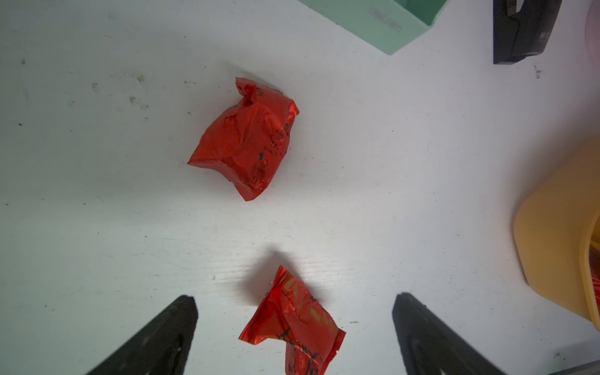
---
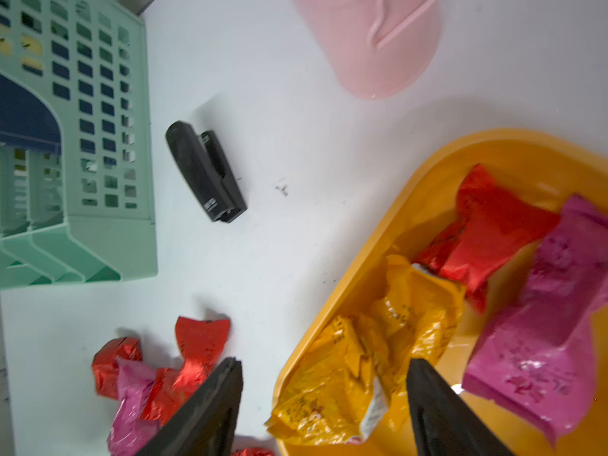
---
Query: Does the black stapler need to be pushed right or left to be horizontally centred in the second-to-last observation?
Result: left
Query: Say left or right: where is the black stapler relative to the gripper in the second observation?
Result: left
